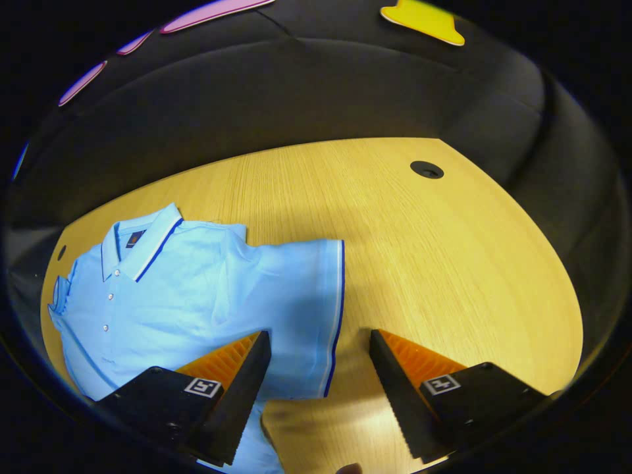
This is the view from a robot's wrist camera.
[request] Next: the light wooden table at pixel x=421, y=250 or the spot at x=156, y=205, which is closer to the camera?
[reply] The light wooden table at pixel x=421, y=250
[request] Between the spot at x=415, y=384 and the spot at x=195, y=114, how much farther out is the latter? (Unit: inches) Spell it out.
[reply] Seven inches
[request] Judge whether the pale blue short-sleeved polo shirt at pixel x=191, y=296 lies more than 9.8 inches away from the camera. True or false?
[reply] False
